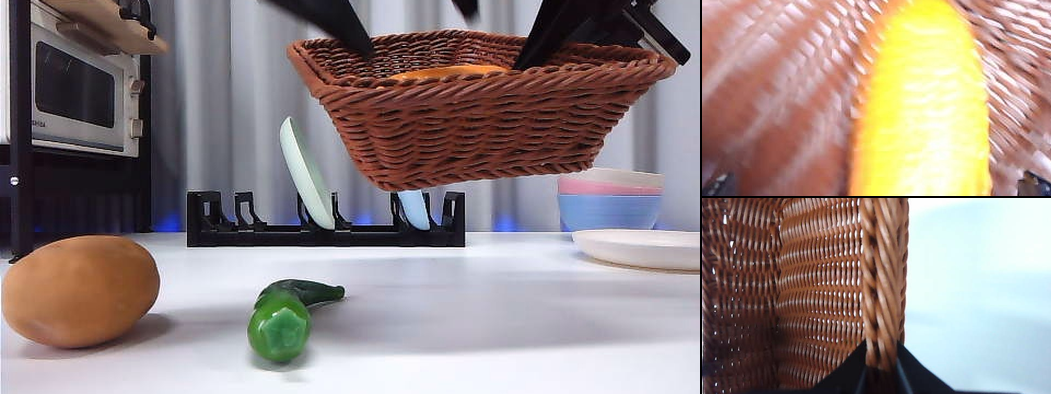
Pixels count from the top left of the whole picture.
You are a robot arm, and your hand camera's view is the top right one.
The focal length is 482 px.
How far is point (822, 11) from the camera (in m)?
0.17
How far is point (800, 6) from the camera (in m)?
0.17
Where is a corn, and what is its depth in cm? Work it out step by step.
Location: (919, 189)
Opposite edges: (852, 161), (989, 166)
Size in pixels = √((989 - 852)² + (166 - 161)²) = 137 px
Actual size ≈ 3.9 cm
Distance = focal length × actual size / size in pixels = 482 × 3.9 / 137 = 13.7 cm
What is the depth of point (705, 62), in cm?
15.6
